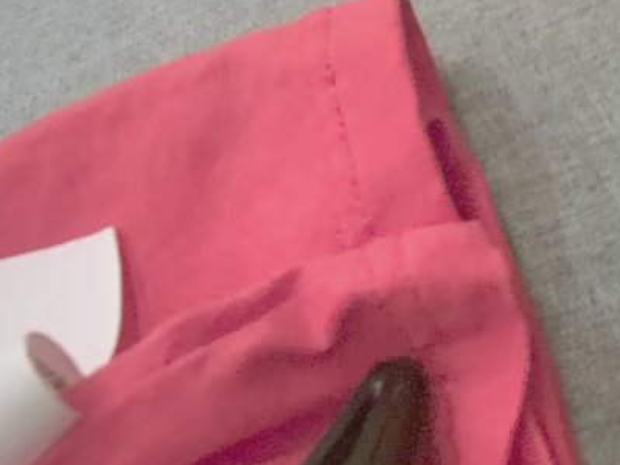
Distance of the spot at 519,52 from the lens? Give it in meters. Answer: 0.135 meters
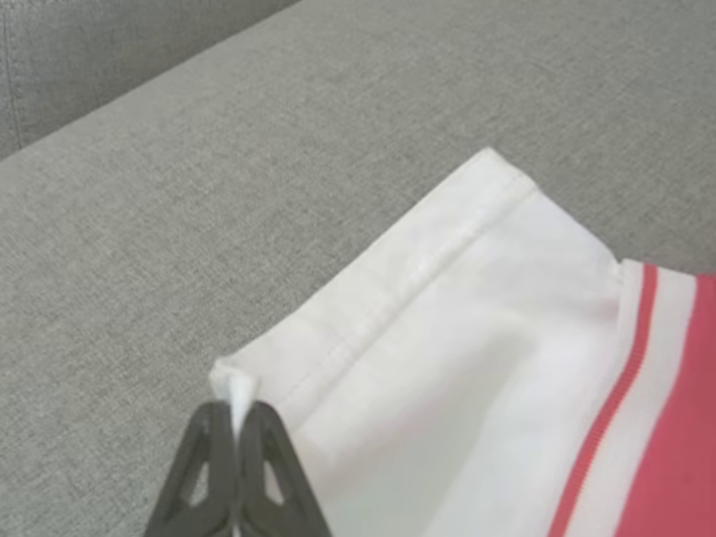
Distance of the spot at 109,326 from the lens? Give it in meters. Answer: 0.172 meters
